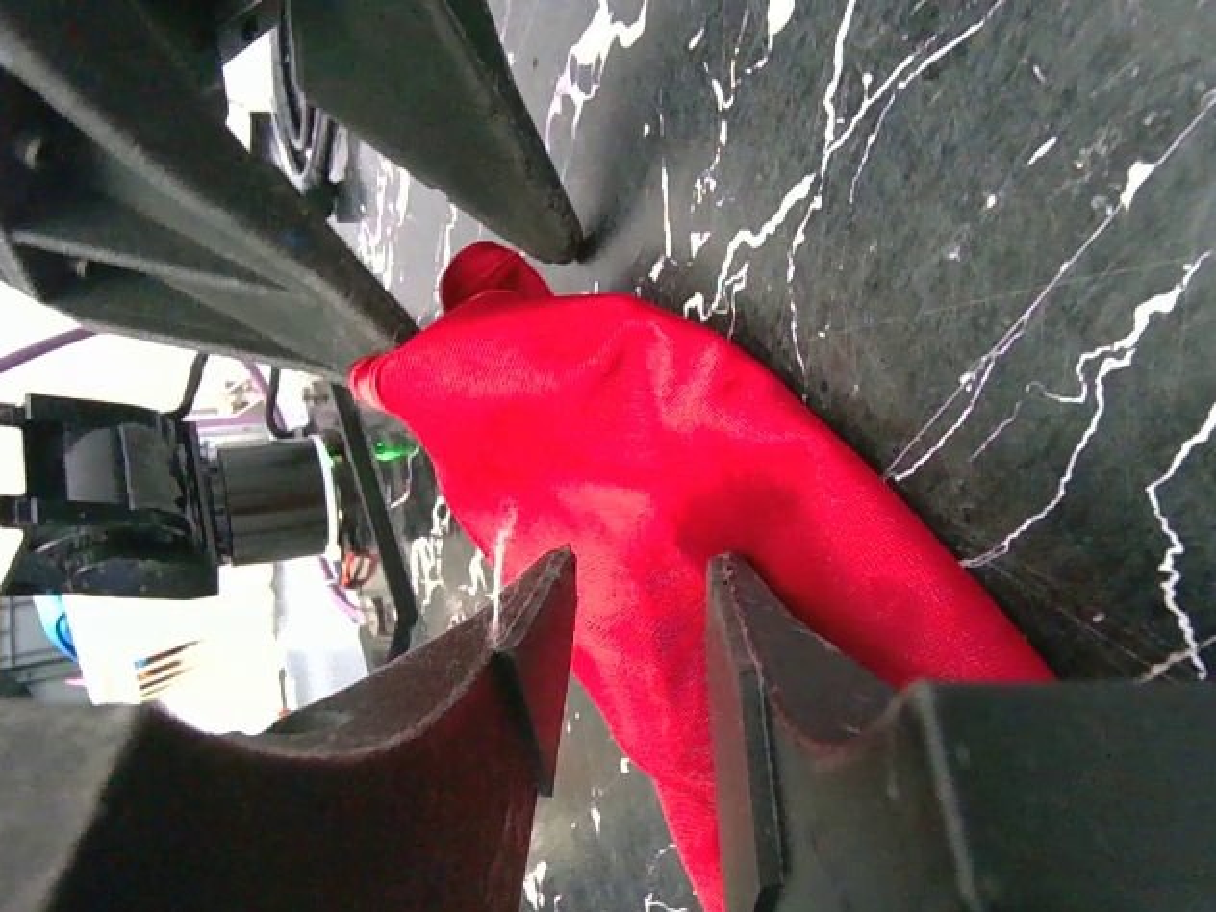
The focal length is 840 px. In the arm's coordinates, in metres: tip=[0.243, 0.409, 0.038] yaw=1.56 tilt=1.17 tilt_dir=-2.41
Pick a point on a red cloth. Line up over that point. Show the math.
Red cloth: at (624, 443)
Going straight down, the gripper lands at: (655, 565)
Offset right in the picture ≈ -0.007 m
Offset up in the picture ≈ 0.022 m
Picture right, in the arm's axes = (cos(yaw), sin(yaw)) = (cos(1.56), sin(1.56)) = (0.011, 1.000)
Picture up, in the arm's axes = (-sin(yaw), cos(yaw)) = (-1.000, 0.011)
Move = offset right · picture right + offset up · picture up = -0.007 · (0.011, 1.000) + 0.022 · (-1.000, 0.011) = (-0.022, -0.007) m
Target = tip + move = (0.243, 0.409) + (-0.022, -0.007) = (0.221, 0.402) m
Length of the move = √((-0.022)² + (-0.007)²) = 0.023 m
Already lined up (within 0.02 m)? 0.023 ≥ 0.02, so no
